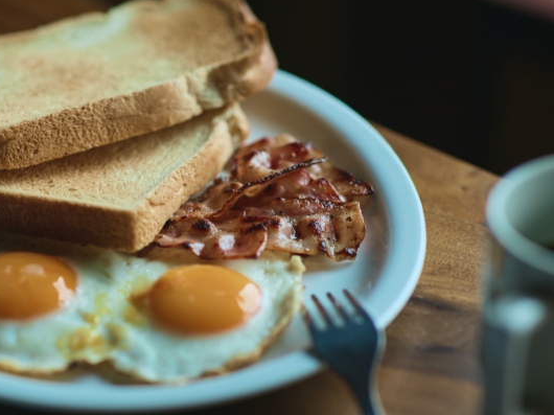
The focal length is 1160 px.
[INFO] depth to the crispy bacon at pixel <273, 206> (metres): 0.462
